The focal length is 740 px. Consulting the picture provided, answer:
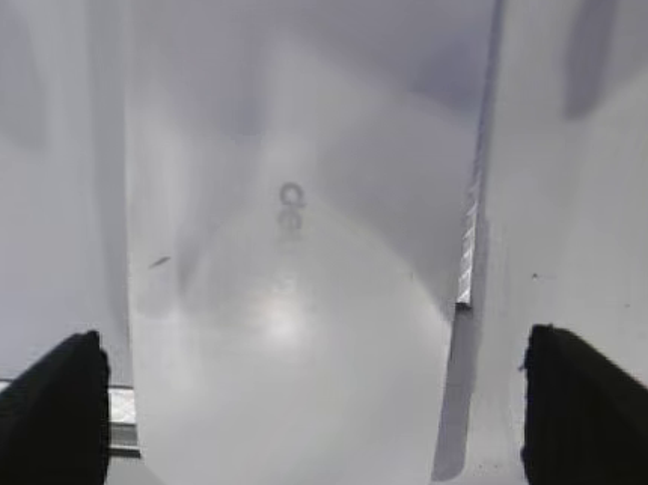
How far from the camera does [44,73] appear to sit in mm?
162

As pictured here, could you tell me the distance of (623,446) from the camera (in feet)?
0.29

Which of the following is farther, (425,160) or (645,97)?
(645,97)

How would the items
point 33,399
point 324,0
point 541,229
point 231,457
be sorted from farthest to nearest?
point 541,229 > point 231,457 > point 324,0 > point 33,399

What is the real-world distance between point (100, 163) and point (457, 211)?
8.6 centimetres

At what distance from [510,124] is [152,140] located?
3.18 inches

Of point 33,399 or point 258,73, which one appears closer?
point 33,399

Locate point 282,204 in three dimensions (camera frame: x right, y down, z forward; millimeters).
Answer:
(-7, -7, 129)

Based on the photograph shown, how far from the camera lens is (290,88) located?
0.12 m

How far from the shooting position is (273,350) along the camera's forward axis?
0.14 meters

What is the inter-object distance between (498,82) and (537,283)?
0.05 meters

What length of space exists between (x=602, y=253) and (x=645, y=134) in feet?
0.10

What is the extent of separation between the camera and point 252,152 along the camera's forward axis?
0.417ft

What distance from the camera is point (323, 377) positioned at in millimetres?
142

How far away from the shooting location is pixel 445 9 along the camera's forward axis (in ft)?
0.39

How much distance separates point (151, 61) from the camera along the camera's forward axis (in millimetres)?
125

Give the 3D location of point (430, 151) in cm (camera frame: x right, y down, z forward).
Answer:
(1.8, -1.5, 12.4)

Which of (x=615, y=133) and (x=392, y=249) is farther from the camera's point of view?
(x=615, y=133)

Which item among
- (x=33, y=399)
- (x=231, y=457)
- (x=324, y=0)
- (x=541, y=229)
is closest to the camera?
(x=33, y=399)

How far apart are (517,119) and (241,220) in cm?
7.1

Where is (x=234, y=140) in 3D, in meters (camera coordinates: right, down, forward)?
(-0.015, -0.018, 0.127)

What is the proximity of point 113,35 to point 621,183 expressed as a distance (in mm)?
117

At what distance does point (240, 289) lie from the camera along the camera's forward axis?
136 millimetres
